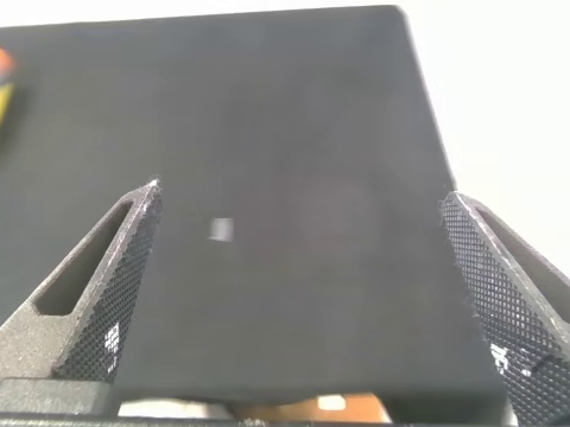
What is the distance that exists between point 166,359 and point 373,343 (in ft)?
0.689

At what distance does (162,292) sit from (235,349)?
105mm

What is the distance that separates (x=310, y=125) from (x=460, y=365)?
1.107 ft

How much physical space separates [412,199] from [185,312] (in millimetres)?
293

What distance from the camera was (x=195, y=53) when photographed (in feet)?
1.996

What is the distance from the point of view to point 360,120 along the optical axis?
0.531 m

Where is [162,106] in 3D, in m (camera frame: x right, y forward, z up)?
(-0.179, 0.554, 0.156)

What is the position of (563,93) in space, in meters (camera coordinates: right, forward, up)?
(0.382, 0.542, 0.165)

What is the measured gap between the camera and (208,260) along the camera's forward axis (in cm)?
43.8

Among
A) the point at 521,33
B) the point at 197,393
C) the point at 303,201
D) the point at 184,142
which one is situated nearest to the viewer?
the point at 197,393

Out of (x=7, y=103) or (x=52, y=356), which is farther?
(x=7, y=103)

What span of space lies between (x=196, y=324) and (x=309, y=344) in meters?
0.120

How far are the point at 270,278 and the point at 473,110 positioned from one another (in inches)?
14.13

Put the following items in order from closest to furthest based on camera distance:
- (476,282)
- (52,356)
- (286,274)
(52,356) < (476,282) < (286,274)

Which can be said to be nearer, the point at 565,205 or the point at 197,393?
the point at 197,393

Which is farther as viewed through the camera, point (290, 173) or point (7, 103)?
point (7, 103)

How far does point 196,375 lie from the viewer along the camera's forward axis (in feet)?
1.244

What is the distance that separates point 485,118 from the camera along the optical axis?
523 millimetres

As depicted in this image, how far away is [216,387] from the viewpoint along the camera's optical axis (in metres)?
0.374

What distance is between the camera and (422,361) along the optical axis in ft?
1.243

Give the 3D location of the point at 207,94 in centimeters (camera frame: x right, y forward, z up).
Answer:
(-11.4, 56.3, 17.5)

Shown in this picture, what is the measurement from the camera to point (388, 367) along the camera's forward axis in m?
0.377

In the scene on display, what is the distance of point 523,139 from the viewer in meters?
0.503
